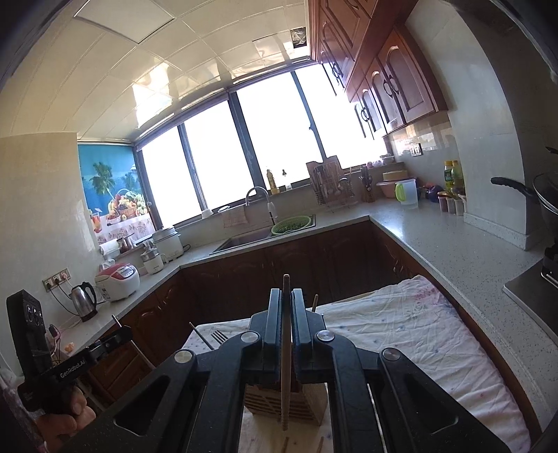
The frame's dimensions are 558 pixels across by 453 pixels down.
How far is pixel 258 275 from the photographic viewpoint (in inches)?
57.63

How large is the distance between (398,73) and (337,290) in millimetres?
1371

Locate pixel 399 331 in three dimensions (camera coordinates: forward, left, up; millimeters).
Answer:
(403, -262, -210)

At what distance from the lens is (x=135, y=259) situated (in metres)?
1.615

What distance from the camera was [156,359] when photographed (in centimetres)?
100.9

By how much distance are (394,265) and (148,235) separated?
7.727 feet

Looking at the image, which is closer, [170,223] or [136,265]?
[136,265]

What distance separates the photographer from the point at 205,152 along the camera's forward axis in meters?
2.022

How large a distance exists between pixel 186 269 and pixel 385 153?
1.999 metres

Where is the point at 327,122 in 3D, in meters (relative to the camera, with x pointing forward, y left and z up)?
(1.788, -0.417, 1.103)

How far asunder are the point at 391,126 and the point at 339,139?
869 millimetres

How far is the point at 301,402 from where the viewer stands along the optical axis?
239 mm

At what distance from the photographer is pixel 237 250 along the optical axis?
4.711 feet

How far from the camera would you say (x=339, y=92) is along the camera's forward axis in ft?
4.671

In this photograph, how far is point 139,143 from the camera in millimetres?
1994

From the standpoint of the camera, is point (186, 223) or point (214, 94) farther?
point (186, 223)

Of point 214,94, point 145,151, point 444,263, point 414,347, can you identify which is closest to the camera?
point 414,347
